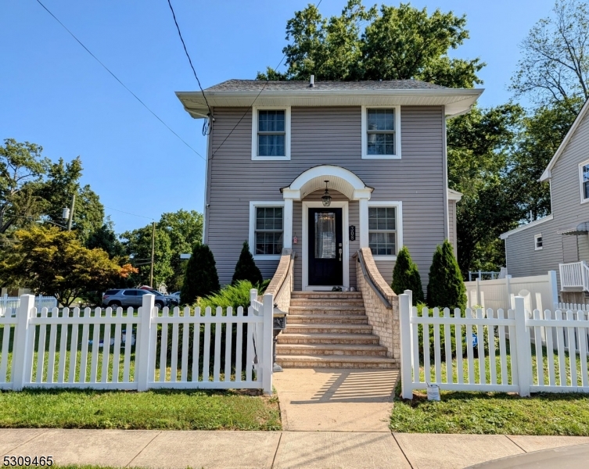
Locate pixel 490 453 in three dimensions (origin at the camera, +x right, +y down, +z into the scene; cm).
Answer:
(170, 190, 342)

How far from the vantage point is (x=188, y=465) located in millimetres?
3178

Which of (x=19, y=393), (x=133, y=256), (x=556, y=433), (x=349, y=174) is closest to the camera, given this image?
(x=556, y=433)

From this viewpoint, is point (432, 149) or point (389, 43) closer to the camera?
point (432, 149)

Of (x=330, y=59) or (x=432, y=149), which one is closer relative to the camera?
(x=432, y=149)

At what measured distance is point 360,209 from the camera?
32.2ft

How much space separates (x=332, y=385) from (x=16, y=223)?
3662cm

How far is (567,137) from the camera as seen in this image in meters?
14.7

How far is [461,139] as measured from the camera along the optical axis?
2286cm

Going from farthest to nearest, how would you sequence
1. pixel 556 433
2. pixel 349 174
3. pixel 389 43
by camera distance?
pixel 389 43, pixel 349 174, pixel 556 433

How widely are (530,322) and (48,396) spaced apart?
5887 mm

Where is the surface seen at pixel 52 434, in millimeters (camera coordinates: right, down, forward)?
(-2315, 1914, 3775)

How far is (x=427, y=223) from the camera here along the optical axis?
1045 centimetres

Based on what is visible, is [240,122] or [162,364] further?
[240,122]

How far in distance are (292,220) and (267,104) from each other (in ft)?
10.9

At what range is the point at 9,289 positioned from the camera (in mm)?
24562

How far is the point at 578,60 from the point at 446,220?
20594mm

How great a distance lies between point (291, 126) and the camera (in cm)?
1084

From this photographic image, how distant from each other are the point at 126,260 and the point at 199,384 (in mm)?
23251

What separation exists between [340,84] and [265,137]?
118 inches

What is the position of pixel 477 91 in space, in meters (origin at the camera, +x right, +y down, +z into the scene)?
(4.68, -3.65, 10.07)

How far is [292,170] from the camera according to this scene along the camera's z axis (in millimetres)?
10664

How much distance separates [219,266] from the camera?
10398 mm
